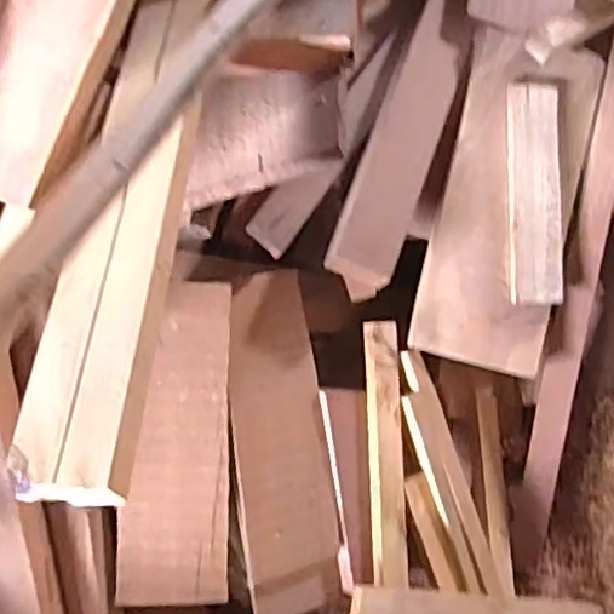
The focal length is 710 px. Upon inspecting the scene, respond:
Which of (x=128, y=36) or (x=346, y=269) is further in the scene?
(x=346, y=269)

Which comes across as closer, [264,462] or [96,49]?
[96,49]

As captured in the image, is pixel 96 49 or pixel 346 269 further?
pixel 346 269

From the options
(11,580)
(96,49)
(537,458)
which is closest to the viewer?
(96,49)

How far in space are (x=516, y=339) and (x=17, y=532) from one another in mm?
763

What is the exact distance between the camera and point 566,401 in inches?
47.04

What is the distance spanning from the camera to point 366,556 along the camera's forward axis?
3.596 feet

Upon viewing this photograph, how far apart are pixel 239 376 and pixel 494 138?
54.8 cm

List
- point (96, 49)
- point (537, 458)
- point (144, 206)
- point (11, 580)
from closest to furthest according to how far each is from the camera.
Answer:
1. point (144, 206)
2. point (96, 49)
3. point (11, 580)
4. point (537, 458)

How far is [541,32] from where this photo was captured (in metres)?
1.115

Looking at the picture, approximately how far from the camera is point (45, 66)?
2.902 feet

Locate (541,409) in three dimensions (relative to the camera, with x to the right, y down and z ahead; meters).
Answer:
(0.400, 0.173, 1.193)

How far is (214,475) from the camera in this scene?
1036 mm

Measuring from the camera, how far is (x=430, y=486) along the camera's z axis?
1.116 m

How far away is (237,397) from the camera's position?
3.400 feet

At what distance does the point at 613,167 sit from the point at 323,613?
91.6cm

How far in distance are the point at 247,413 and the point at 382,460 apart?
0.228 meters

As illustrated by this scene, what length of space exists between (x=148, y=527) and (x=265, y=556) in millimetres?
172

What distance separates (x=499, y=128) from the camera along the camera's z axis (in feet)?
3.676

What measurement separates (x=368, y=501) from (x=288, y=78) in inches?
25.14

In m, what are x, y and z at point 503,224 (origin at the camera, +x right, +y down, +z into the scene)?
(0.314, -0.132, 1.114)

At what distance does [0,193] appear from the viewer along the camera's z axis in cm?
91.5

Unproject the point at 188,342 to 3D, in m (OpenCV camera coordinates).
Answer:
(-0.163, 0.048, 1.016)
